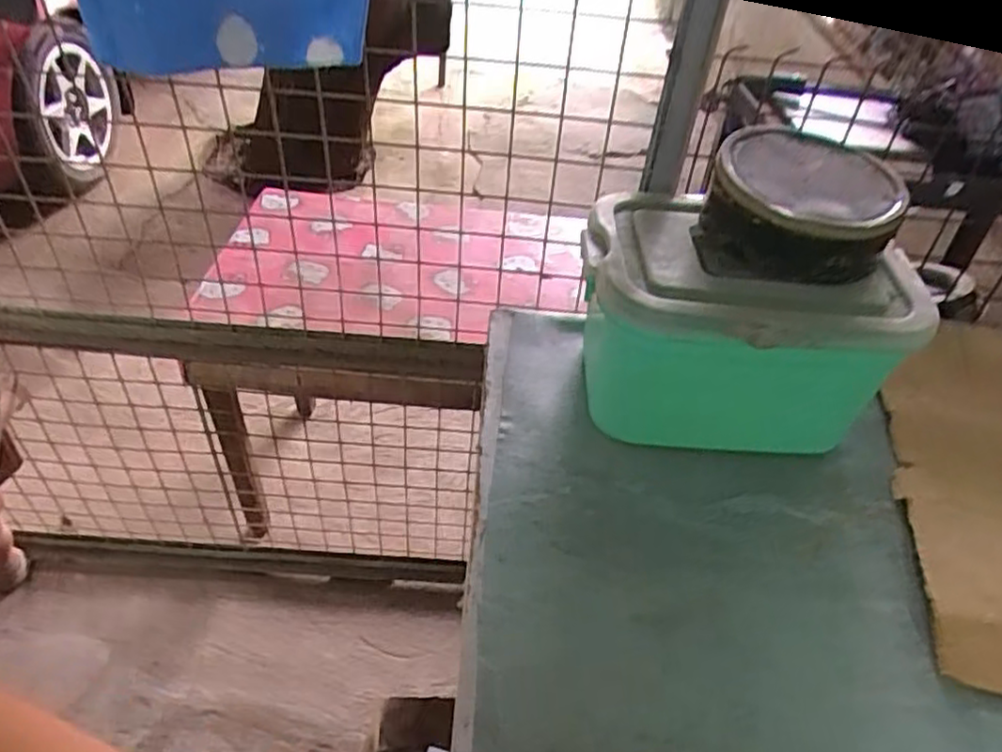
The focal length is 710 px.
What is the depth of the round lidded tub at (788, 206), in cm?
77.3
